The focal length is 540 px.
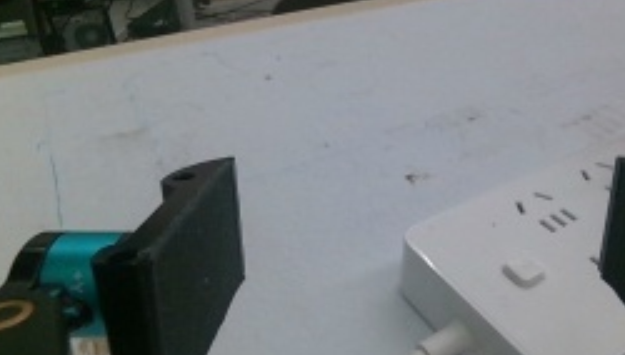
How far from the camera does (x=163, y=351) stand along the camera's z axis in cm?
7.5

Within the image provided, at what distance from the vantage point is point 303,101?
370mm

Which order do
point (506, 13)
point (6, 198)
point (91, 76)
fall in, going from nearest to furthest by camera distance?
point (6, 198) → point (91, 76) → point (506, 13)

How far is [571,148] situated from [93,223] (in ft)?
0.861

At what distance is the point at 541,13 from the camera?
0.484m

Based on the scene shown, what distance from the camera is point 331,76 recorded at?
0.399 meters

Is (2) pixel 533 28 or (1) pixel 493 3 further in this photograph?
(1) pixel 493 3

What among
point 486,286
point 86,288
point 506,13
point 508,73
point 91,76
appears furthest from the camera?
point 506,13

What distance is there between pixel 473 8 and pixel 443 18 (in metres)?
0.044

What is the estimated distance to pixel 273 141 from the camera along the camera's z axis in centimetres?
33.1

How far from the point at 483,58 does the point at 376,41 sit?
0.090 m

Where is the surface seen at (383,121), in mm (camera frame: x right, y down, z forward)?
(46, -36, 342)

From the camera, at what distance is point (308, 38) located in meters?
0.459

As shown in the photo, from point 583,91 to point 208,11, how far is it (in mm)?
2174

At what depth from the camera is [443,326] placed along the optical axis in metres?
0.200

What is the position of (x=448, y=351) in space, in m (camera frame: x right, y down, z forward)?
(0.047, 0.060, 0.183)

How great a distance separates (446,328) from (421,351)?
13 mm

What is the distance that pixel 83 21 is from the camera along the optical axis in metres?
1.587

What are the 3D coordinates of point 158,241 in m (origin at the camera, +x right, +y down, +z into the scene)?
(-0.020, 0.009, 0.076)

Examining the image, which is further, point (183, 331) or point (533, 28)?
point (533, 28)

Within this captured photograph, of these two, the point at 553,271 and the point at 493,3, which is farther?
the point at 493,3

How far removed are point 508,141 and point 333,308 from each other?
0.530 ft

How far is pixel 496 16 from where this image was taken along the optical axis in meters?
0.484
